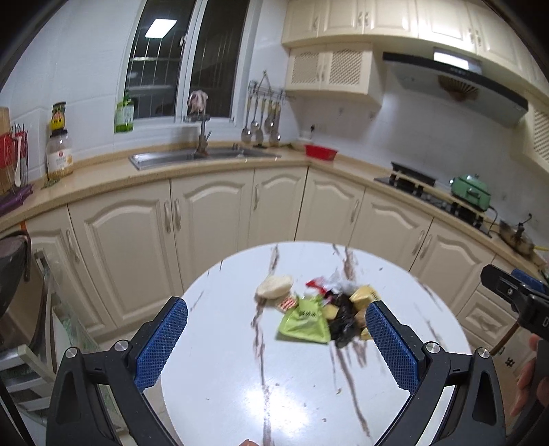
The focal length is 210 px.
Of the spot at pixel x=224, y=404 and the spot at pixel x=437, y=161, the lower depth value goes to the spot at pixel x=224, y=404.
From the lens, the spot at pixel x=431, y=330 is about 31 centimetres away.
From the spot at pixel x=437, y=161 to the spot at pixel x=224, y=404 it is 185 centimetres.
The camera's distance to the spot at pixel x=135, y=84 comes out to 90 centimetres.
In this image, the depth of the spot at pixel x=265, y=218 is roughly 139 centimetres.
